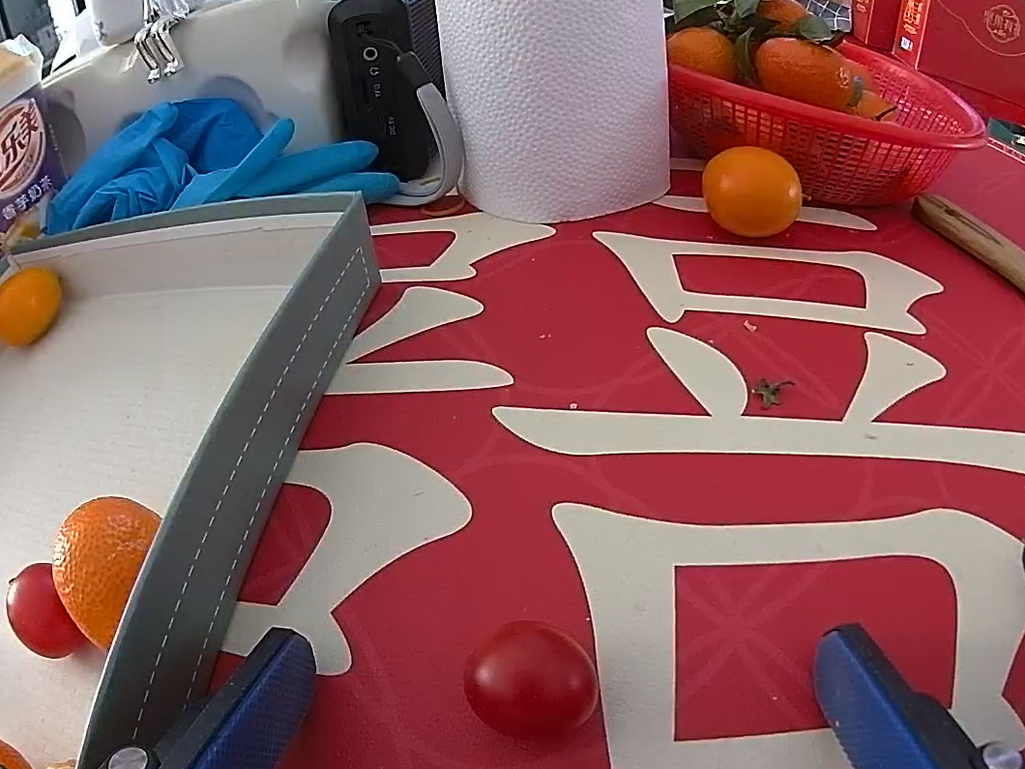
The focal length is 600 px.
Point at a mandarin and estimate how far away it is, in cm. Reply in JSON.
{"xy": [106, 536], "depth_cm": 9.2}
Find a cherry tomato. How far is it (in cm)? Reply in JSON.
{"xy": [531, 684], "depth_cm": 9.5}
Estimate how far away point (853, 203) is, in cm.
21.2
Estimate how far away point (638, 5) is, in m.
0.15
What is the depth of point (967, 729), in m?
0.10
